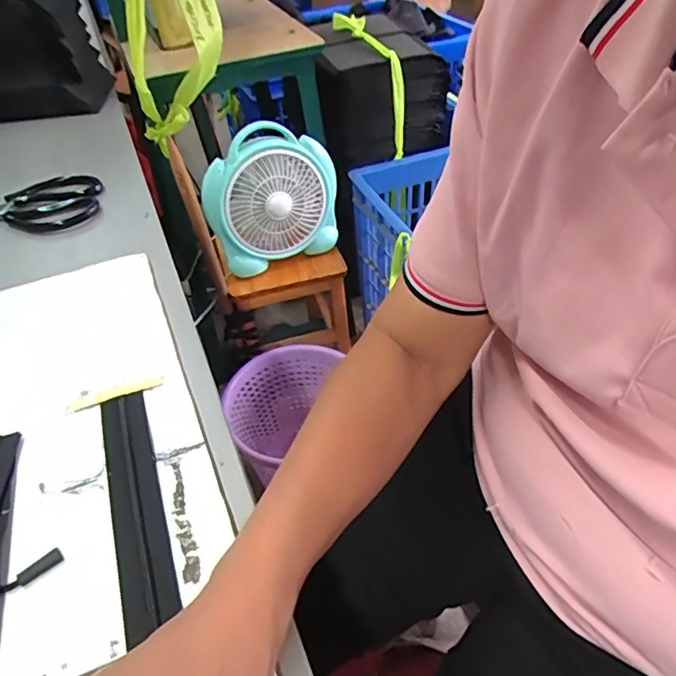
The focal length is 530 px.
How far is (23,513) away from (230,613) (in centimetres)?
17.6

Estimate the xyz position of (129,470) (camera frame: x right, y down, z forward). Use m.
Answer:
(-0.138, 0.088, 0.351)

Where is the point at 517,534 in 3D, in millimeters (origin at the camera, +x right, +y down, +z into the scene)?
(123, 134, 361)

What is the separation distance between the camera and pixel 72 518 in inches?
12.79

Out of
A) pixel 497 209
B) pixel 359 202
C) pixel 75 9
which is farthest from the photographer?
pixel 359 202

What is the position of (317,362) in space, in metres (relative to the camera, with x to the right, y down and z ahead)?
(-0.043, 0.051, 1.100)

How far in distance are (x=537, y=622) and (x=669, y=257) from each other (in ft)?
0.89

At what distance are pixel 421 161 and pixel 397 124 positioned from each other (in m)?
0.12

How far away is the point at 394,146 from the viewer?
1286mm

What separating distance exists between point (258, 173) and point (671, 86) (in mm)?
795

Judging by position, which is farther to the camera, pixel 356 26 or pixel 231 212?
pixel 356 26

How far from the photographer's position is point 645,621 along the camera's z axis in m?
0.29

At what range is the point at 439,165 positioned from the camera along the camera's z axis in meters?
1.21

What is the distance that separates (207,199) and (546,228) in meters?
0.76

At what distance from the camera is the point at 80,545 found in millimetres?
314

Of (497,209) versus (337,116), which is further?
(337,116)

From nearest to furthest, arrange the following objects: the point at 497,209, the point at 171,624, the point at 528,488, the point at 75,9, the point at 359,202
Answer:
the point at 171,624
the point at 497,209
the point at 528,488
the point at 75,9
the point at 359,202

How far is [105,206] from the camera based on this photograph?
60.4cm

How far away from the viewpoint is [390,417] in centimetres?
35.0

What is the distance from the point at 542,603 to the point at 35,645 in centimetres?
31.3

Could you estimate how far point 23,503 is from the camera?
0.33 m

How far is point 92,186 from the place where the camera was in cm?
61.7

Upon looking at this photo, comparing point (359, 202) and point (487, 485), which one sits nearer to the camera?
point (487, 485)
